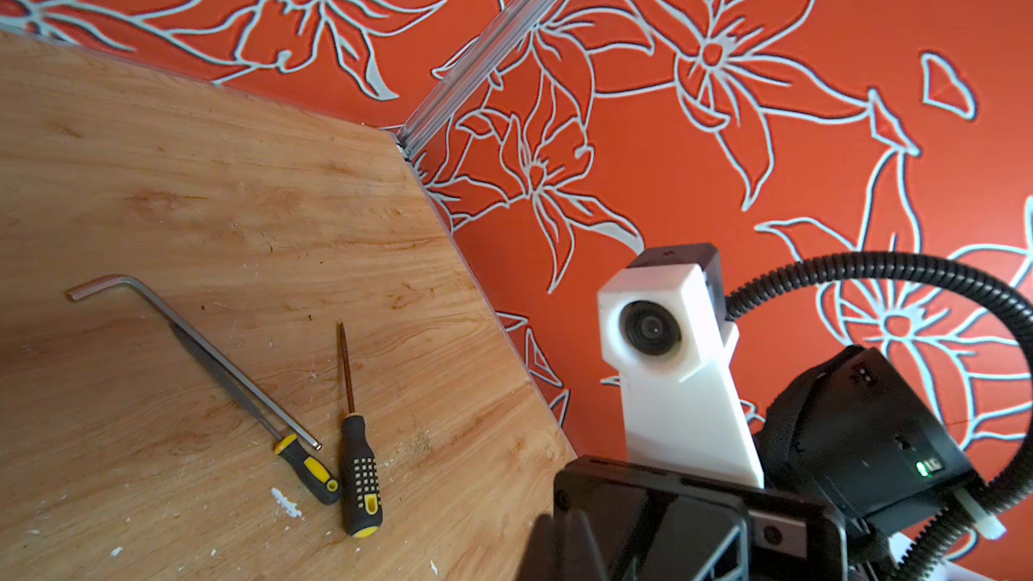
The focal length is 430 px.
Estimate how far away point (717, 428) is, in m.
0.14
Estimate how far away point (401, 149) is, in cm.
74.5
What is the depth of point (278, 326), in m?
0.39
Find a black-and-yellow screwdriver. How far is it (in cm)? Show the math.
Position in the image: (316, 477)
Edge pixels: (172, 323), (337, 500)
Size in pixels = √((337 − 172)² + (500 − 323)²) = 242 px
Physical size ≈ 17.8 cm
Distance = focal length × physical size ÷ size in pixels = 430 × 17.8 ÷ 242 = 31.6 cm
